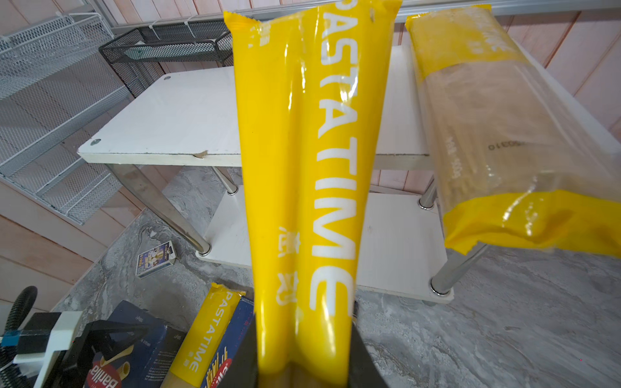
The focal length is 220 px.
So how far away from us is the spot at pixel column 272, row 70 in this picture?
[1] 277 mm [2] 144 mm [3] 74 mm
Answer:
3
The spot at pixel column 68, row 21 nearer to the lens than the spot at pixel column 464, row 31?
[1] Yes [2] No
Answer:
2
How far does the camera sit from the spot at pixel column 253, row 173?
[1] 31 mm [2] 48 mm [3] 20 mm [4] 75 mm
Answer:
4
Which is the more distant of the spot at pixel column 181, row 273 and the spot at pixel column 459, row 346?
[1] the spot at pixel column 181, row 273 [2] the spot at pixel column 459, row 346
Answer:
1
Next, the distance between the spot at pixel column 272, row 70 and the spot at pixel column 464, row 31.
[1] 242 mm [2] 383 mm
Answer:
1
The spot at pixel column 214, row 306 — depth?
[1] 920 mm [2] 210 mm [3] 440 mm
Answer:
3
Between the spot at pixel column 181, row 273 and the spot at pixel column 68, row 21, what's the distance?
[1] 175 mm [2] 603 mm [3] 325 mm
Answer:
2
